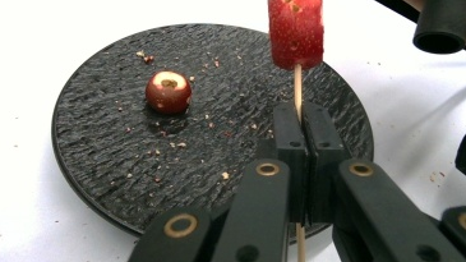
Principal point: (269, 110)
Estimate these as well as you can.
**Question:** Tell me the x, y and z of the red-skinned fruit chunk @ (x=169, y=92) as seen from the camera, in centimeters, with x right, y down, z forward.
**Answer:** (-6.6, -1.1, 18.2)

